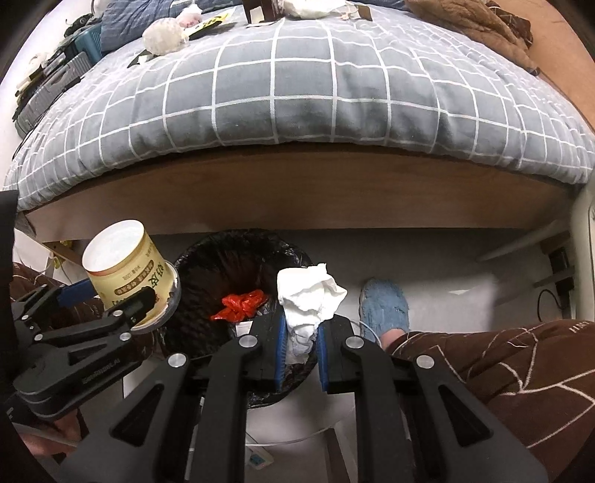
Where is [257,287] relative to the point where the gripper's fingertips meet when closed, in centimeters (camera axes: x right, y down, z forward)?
(-10.7, 6.7, 38.7)

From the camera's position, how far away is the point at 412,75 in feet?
0.474

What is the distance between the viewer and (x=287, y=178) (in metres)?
0.252

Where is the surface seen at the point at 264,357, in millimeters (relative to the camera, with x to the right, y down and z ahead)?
(-13, 39, 70)

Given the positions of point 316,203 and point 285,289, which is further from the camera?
point 316,203

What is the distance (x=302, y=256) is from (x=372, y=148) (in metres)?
0.188

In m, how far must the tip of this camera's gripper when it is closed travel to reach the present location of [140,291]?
0.119

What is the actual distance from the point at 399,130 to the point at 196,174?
21.8 centimetres

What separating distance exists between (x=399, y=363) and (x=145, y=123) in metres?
0.252

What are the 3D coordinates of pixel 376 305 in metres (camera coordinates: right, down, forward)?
(0.170, 0.146, 0.495)

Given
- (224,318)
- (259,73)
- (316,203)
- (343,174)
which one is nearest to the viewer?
(259,73)

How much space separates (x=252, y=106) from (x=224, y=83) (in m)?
0.035

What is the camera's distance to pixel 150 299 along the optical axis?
0.141 m

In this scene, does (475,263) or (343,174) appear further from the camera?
(475,263)

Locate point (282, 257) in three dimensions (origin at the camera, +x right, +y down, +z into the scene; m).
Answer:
(-0.032, 0.024, 0.357)

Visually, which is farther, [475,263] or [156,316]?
[475,263]

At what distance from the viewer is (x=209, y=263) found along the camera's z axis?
40.0 cm

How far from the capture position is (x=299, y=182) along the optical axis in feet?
0.851

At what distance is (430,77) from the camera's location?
0.477 ft

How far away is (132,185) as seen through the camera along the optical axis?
0.781 feet

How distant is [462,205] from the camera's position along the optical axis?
29.3 centimetres

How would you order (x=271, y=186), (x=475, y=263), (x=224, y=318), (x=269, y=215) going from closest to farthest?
(x=271, y=186) → (x=269, y=215) → (x=224, y=318) → (x=475, y=263)

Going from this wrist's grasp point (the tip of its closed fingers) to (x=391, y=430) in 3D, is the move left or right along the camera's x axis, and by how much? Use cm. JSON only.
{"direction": "right", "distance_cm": 2.0}

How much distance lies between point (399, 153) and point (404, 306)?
411mm

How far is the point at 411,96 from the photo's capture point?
0.148m

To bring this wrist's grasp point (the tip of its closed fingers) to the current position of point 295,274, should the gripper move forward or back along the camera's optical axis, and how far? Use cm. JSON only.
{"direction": "back", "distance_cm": 2.4}

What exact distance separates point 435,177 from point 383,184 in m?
0.068
